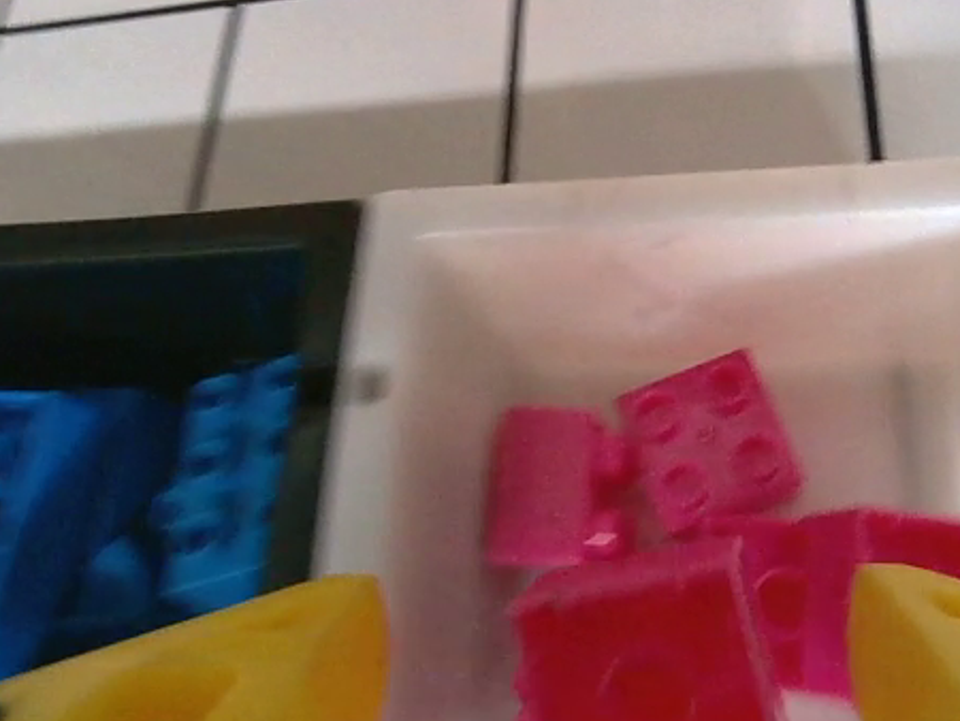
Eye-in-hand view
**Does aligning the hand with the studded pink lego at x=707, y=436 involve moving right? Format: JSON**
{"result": true}

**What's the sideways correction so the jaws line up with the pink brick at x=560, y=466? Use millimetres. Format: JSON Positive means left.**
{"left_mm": 9}

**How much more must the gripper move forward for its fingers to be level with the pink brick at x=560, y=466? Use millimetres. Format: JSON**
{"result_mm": 70}

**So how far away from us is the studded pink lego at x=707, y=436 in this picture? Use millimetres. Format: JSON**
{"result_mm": 178}

